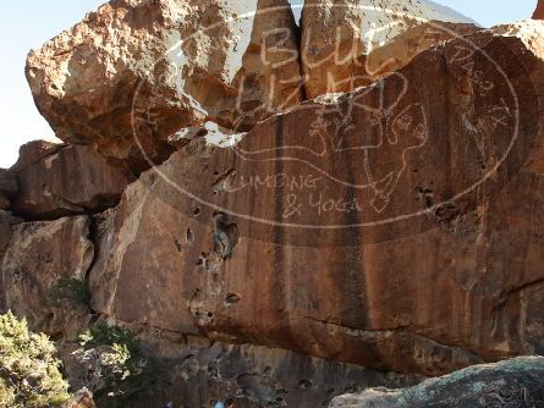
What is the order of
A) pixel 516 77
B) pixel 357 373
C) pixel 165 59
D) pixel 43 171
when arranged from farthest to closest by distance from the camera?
1. pixel 43 171
2. pixel 165 59
3. pixel 357 373
4. pixel 516 77

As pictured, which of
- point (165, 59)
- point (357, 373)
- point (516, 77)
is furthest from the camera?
point (165, 59)

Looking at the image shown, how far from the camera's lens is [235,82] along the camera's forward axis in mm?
15464

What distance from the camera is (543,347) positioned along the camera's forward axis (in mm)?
8999

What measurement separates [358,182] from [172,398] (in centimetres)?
525

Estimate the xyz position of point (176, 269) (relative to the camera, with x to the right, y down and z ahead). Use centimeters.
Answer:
(-158, 109, 1322)

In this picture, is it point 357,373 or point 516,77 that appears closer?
point 516,77

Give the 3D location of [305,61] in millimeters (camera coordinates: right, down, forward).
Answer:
(634, -2690, 15085)

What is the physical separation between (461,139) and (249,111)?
6622mm

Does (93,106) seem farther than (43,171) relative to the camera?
No

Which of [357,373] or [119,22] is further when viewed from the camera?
[119,22]

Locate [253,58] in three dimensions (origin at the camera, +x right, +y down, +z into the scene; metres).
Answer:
(-0.34, -2.81, 15.44)

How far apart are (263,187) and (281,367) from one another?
2.76 metres

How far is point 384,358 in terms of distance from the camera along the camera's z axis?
10.6m

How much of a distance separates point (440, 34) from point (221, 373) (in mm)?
6888

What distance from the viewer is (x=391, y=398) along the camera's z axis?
6.98 meters

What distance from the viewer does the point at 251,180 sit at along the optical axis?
12.0 metres

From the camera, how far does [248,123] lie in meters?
15.5

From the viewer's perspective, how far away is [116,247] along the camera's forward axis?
15.7 meters

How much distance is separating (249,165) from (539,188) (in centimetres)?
455

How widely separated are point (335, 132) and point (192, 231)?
3.36 metres

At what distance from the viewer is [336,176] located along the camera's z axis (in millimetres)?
10796

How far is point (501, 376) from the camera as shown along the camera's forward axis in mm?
6622
